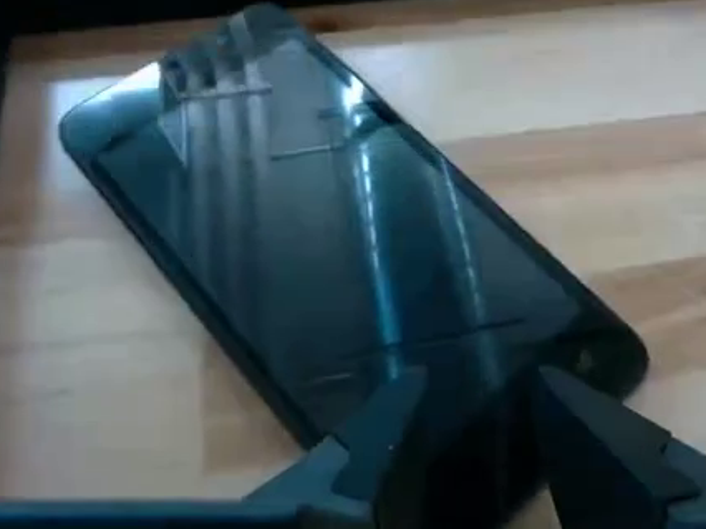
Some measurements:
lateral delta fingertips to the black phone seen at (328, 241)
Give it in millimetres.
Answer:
That's 36 millimetres to the left.
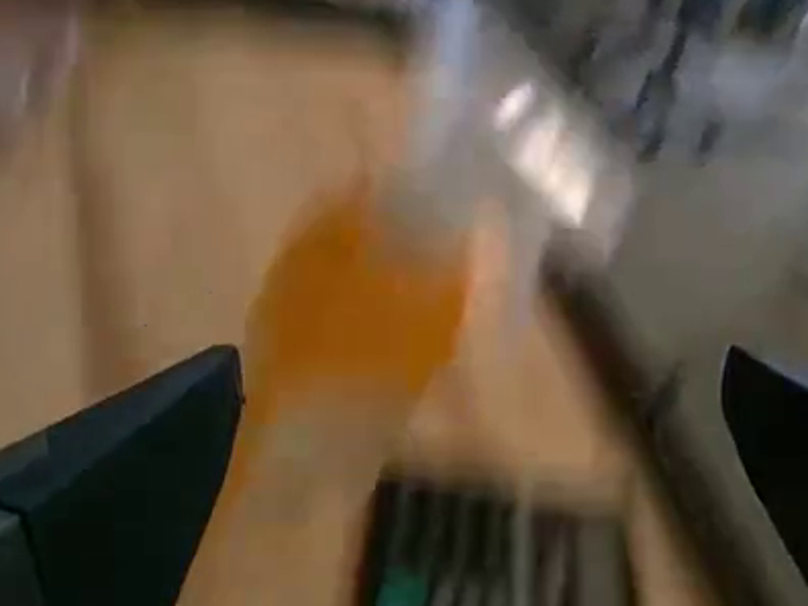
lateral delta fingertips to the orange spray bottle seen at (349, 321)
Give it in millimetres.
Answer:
That's 45 millimetres to the left.
